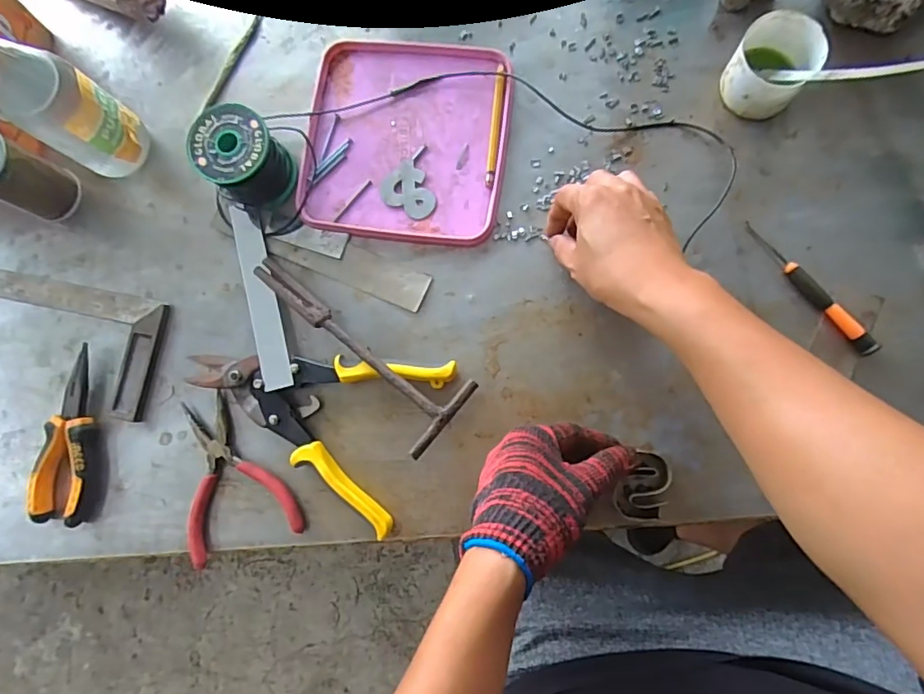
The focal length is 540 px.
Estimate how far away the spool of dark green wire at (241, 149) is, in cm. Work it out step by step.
Opposite edges: (200, 113), (286, 200)
Real span across the view ≈ 11.0 cm
Apparent span = √((286 - 200)² + (200 - 113)²) = 122 px
Depth = focal length × real span / apparent span = 540 × 11.0 / 122 = 48.7 cm
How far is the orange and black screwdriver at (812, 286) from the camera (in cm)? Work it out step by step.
Opposite edges: (747, 222), (874, 353)
Real span across the view ≈ 15.3 cm
Apparent span = √((874 - 747)² + (353 - 222)²) = 182 px
Depth = focal length × real span / apparent span = 540 × 15.3 / 182 = 45.4 cm
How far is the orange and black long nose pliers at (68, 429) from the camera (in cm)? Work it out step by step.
Opposite edges: (87, 344), (65, 526)
Real span across the view ≈ 16.7 cm
Apparent span = √((87 - 65)² + (526 - 344)²) = 183 px
Depth = focal length × real span / apparent span = 540 × 16.7 / 183 = 49.3 cm
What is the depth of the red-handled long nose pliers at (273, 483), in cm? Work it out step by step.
Opposite edges: (218, 389), (200, 569)
Real span across the view ≈ 16.2 cm
Apparent span = √((218 - 200)² + (569 - 389)²) = 181 px
Depth = focal length × real span / apparent span = 540 × 16.2 / 181 = 48.3 cm
